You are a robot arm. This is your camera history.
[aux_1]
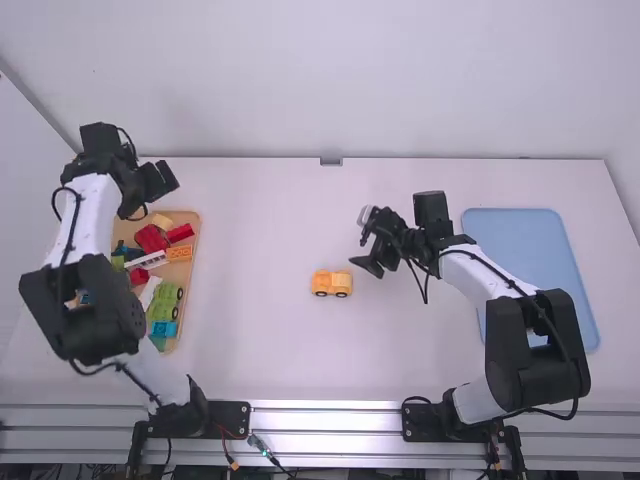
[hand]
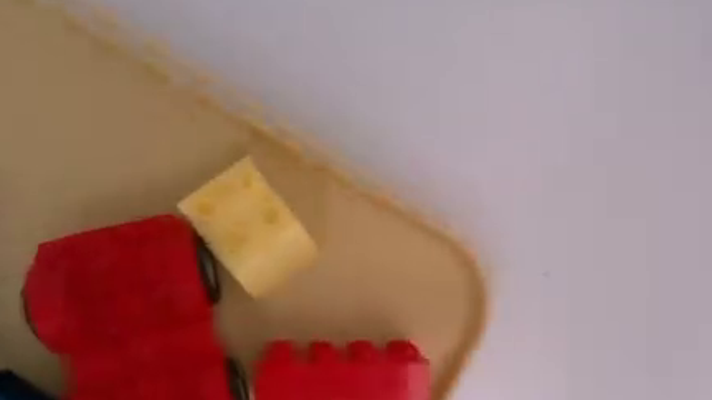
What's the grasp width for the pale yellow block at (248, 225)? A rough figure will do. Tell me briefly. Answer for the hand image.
About 0.03m, judging by the image.
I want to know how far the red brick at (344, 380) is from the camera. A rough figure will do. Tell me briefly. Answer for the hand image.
Maybe 0.24m.
